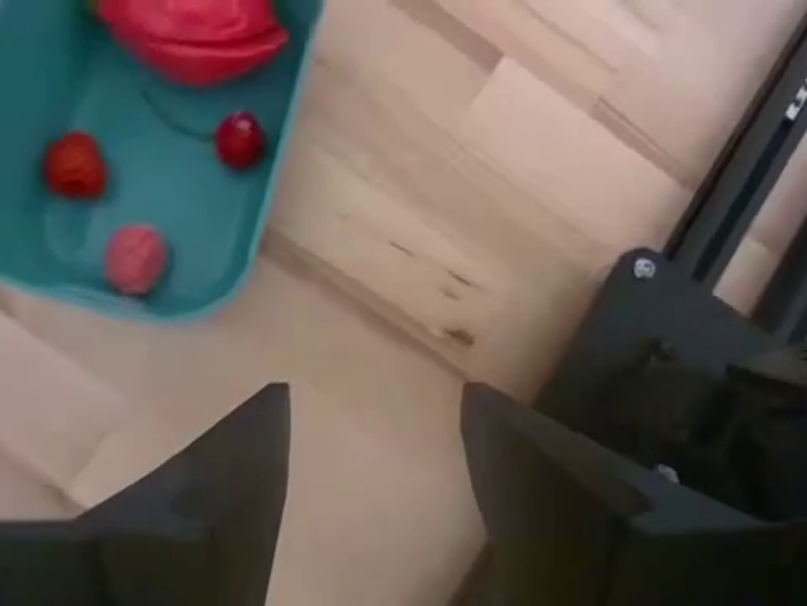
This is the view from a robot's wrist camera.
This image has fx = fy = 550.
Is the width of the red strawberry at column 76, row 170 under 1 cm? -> no
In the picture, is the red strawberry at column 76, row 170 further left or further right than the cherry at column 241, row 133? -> left
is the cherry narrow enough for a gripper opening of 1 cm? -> no
